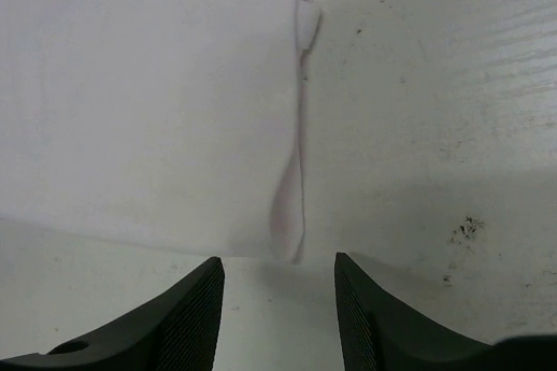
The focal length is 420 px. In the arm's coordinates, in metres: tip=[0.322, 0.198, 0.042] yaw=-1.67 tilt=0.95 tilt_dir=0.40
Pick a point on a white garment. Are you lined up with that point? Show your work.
White garment: pixel (122, 79)
Spot straight below the gripper: (309, 254)
Error right in the image: about -0.106 m
Error up in the image: about 0.082 m
Image right, in the arm's axes = (cos(yaw), sin(yaw)) = (cos(-1.67), sin(-1.67)) = (-0.099, -0.995)
Image up, in the arm's axes = (-sin(yaw), cos(yaw)) = (0.995, -0.099)
Move = error right * image right + error up * image up = -0.106 * (-0.099, -0.995) + 0.082 * (0.995, -0.099) = (0.092, 0.097) m
Target = tip + move = (0.322, 0.198) + (0.092, 0.097) = (0.414, 0.295) m
Length of the move = sqrt(0.092^2 + 0.097^2) = 0.134 m
Lined up (within 0.02 m)? 0.134 >= 0.02, so no
